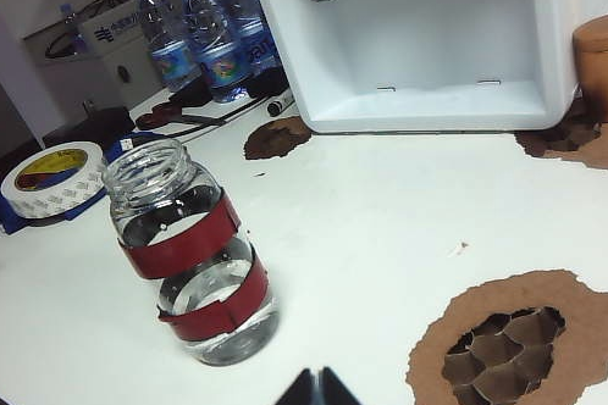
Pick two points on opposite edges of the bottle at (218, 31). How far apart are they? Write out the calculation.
Physical span ≈ 5.9 cm
Edges: (191, 42), (233, 25)
Apparent span = √((233 − 191)² + (42 − 25)²) = 45 px
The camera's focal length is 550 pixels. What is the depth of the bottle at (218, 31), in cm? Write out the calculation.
Depth = focal length × physical span ÷ apparent span = 550 × 5.9 ÷ 45 = 72.1 cm
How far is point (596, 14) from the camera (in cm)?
43.8
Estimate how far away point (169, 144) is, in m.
0.302
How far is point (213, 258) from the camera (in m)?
0.299
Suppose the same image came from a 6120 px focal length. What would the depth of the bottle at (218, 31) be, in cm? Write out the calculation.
Depth = focal length × physical span ÷ apparent span = 6120 × 5.9 ÷ 45 = 802.4 cm
